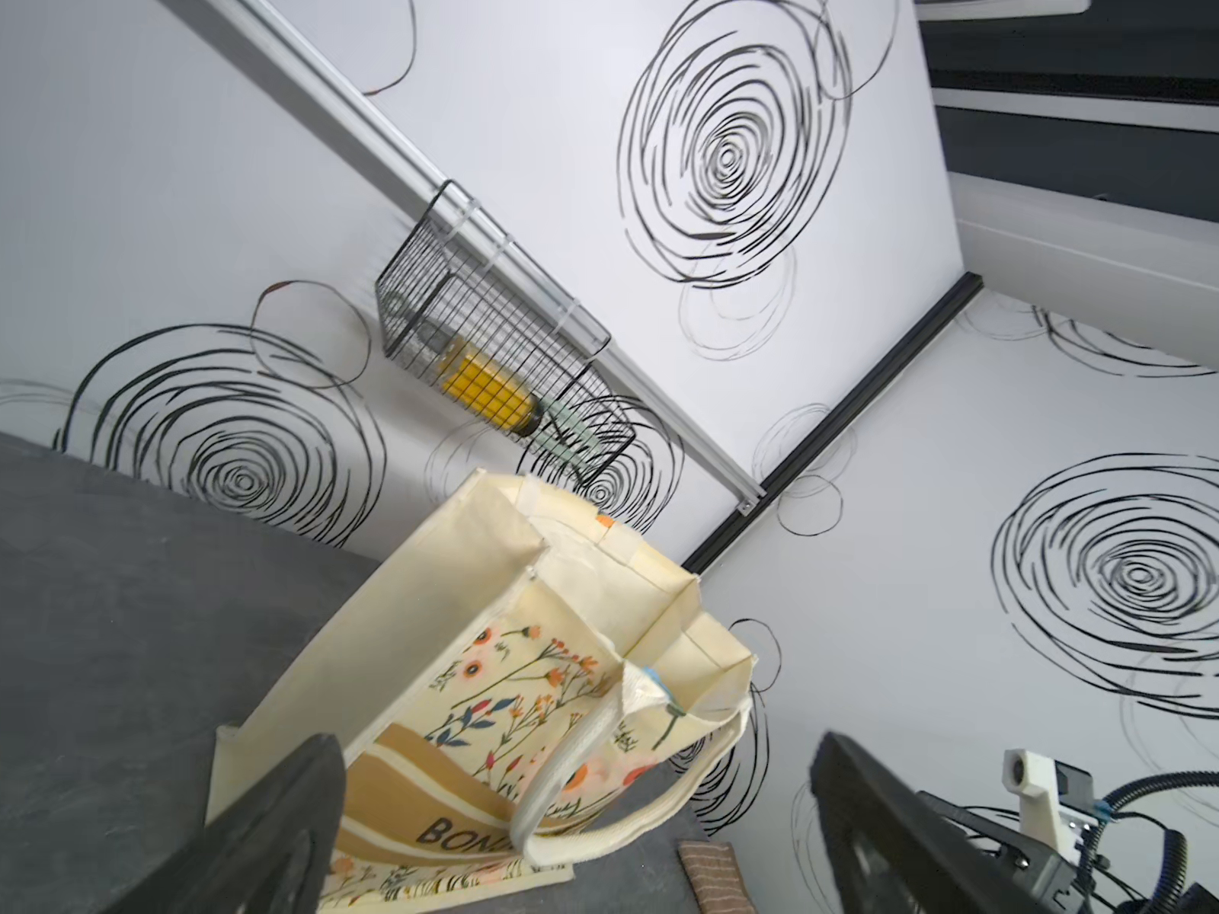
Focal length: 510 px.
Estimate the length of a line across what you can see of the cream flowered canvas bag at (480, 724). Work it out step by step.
Actual size ≈ 24.2 cm
Edge pixels: (351, 599), (610, 851)
Apparent size = √((610 − 351)² + (851 − 599)²) = 361 px
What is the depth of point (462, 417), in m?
0.696
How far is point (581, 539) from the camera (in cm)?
53.3
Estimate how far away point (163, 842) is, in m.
0.341
